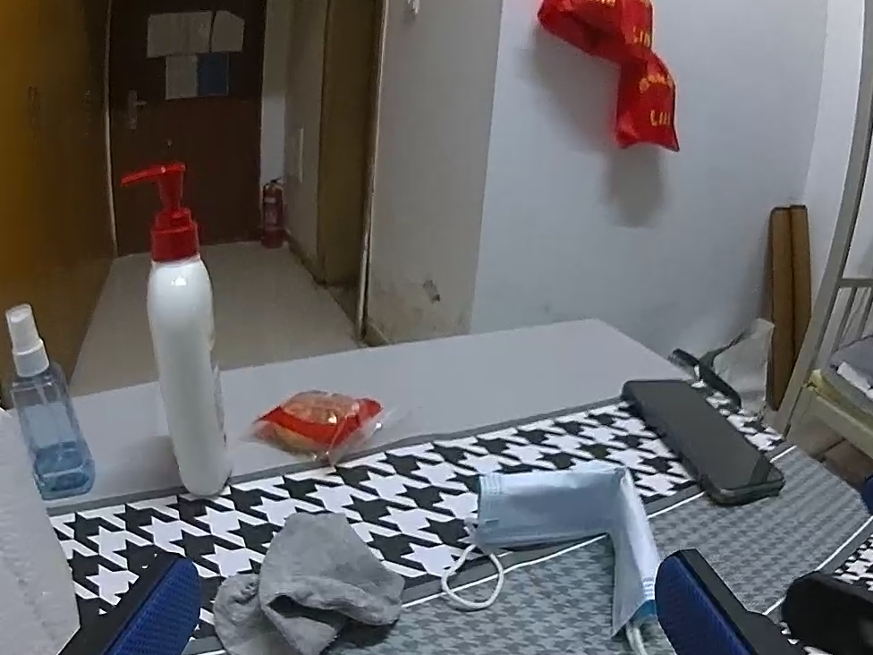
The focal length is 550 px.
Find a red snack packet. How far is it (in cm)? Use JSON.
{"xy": [316, 421], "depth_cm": 37.2}
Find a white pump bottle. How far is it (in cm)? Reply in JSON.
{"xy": [186, 345], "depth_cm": 27.7}
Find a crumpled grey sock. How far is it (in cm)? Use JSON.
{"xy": [309, 591], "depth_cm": 22.8}
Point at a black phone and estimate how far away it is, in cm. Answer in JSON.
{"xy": [705, 439], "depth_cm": 39.8}
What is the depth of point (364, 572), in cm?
25.9
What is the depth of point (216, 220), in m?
3.439
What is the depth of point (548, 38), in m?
1.139
